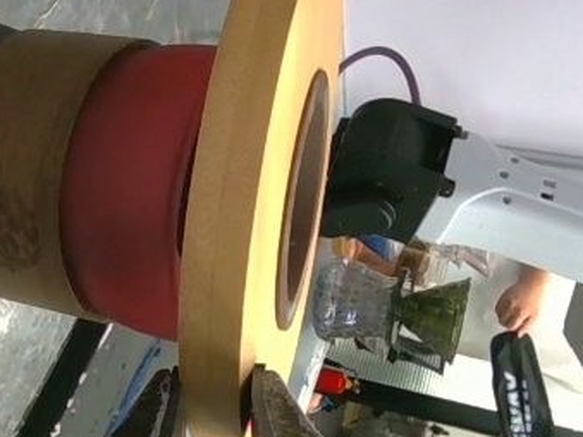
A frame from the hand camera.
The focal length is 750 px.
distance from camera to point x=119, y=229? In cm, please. Approx. 15.2 cm
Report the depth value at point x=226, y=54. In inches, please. Approx. 4.8 in
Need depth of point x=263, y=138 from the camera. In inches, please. Approx. 4.6 in
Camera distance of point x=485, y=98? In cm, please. Approx. 84.0 cm
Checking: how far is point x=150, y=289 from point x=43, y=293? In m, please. Approx. 0.031 m
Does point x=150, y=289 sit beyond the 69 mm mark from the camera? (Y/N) Y
